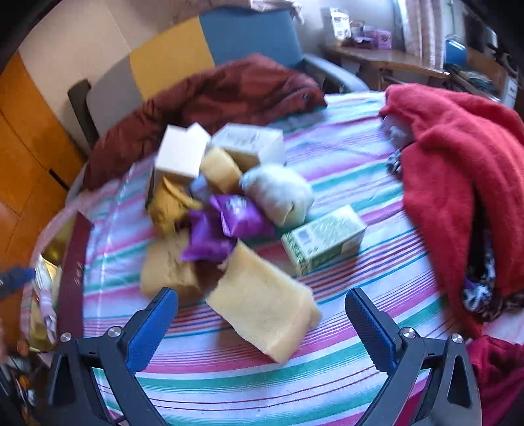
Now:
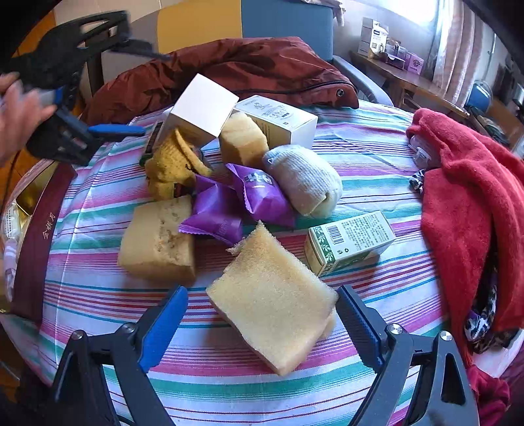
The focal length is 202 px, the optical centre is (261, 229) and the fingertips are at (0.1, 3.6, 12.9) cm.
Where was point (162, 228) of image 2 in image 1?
[169, 258]
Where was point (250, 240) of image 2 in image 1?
[233, 256]
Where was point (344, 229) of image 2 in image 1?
[312, 230]
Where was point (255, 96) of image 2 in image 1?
[227, 125]
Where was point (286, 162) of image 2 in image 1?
[256, 184]
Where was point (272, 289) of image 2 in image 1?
[256, 292]
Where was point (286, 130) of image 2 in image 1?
[254, 154]
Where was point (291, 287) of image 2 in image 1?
[270, 288]
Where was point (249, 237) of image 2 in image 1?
[232, 254]
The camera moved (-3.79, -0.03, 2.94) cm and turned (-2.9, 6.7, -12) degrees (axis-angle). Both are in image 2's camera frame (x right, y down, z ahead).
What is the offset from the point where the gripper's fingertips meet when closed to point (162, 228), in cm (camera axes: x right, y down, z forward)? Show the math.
In image 1: (169, 258)
Lens distortion: small
Corrected for the turn = (169, 258) rotated by (2.9, -6.7, 12) degrees = (136, 226)
Disparity in x = 136 - 162 = -26 px
Pixels from centre = 136 - 261 = -125 px
Depth = (focal length * move right - pixels from centre * move ahead) / disparity = (202 * (-3.79) - (-125) * 2.94) / (-26) = (-765.58 - (-367.5)) / (-26) = -398.08 / (-26) = 15.3 cm
Right of the camera: about -8.2 cm
Down from the camera: about -0.1 cm
Offset = (right, down, depth) - fingertips = (-8.2, -0.1, 15.3) - (0.1, 3.6, 12.9) = (-8.3, -3.7, 2.4) cm
Would the fingertips close on that exact spot? no
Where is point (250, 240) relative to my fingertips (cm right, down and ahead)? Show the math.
In image 1: (233, 256)
Lens distortion: small
Corrected for the turn = (233, 256) rotated by (2.9, -6.7, 12) degrees = (205, 237)
Disparity in x = 205 - 250 = -45 px
Pixels from centre = 205 - 261 = -56 px
Depth = (focal length * move right - pixels from centre * move ahead) / disparity = (202 * (-3.79) - (-56) * 2.94) / (-45) = (-765.58 - (-164.64)) / (-45) = -600.94 / (-45) = 13.4 cm
Right of the camera = (x - centre x) * depth / focal length = (250 - 261) * 13.4 / 202 = -0.7 cm
Down from the camera = (y - centre y) * depth / focal length = (240 - 229) * 13.4 / 202 = 0.7 cm
Offset = (right, down, depth) - fingertips = (-0.7, 0.7, 13.4) - (0.1, 3.6, 12.9) = (-0.8, -2.9, 0.5) cm
Would the fingertips close on that exact spot? no
